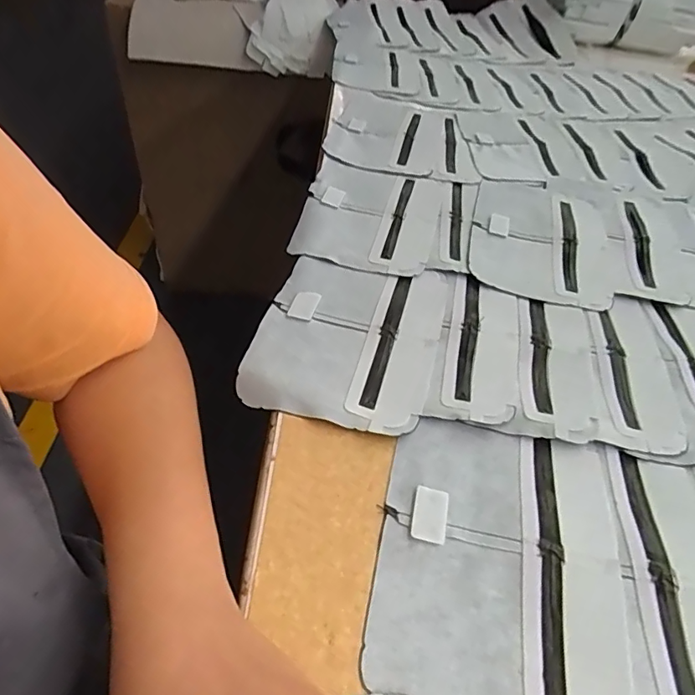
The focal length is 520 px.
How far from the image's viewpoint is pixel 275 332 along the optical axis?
384mm

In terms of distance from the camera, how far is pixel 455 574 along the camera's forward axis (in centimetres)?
27.9

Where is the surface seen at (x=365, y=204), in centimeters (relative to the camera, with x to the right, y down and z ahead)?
(1.8, -14.2, 51.4)

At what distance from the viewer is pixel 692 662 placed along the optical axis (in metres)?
0.259

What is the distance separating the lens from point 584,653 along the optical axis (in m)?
0.257

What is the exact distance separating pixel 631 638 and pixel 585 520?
0.061 m

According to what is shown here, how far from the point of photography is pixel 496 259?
45.9 centimetres

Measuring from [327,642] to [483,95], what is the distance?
75.7 cm

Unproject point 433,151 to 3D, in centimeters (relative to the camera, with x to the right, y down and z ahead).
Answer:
(10.2, -23.3, 61.2)

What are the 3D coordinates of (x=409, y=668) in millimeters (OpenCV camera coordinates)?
(29, 153, 246)

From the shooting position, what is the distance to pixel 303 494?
0.300 m

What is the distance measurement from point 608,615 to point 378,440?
0.154m

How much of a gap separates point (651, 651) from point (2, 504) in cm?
31.0

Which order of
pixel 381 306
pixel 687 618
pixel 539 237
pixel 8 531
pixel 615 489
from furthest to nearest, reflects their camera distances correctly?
pixel 539 237 → pixel 381 306 → pixel 615 489 → pixel 687 618 → pixel 8 531

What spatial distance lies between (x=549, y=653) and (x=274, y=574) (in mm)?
143

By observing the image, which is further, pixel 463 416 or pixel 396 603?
pixel 463 416

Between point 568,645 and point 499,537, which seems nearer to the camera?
point 568,645

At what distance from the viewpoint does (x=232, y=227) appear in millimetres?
1010

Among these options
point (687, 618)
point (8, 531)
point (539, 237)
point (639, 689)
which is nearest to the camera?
point (8, 531)

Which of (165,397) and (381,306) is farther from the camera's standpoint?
(381,306)

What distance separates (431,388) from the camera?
360mm

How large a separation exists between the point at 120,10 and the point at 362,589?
1.084 metres

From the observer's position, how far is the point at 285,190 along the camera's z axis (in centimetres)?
92.4
